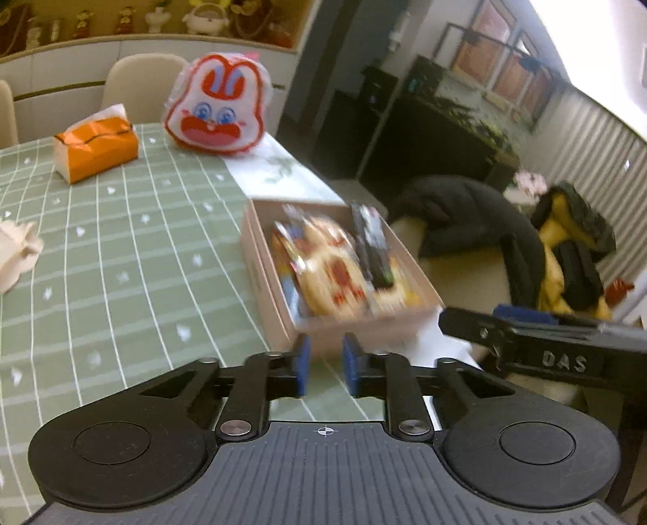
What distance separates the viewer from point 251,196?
0.492 meters

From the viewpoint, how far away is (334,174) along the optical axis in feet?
8.023

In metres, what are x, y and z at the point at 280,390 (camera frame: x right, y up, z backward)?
(-0.014, -0.041, -0.093)

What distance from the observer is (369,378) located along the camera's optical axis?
0.098m

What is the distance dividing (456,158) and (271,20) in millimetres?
1456

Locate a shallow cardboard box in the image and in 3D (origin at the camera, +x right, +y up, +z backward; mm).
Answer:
(267,275), at (-57, -8, -304)

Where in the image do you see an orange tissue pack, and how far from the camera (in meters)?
(95, 147), 0.365 meters

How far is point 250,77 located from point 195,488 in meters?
0.603

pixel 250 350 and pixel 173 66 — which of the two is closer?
pixel 250 350

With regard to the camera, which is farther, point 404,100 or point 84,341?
point 404,100

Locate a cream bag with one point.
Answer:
[16, 252]

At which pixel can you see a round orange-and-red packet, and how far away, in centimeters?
(335,275), 30.9 centimeters

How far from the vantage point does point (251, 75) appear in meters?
0.475

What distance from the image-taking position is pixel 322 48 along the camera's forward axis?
259.3 centimetres

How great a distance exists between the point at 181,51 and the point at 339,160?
161.1 centimetres

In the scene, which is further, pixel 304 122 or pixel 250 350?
pixel 304 122

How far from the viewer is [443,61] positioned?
6.425 ft

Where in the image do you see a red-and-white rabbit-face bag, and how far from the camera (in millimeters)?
(217, 109), 491 millimeters

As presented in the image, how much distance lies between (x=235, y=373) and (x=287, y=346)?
17.9 cm

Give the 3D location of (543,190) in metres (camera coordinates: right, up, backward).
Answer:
(3.142, 1.103, -3.387)

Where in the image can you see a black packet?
[372, 246]

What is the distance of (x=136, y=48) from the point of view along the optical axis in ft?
2.642

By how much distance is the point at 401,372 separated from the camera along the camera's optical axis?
0.088 m
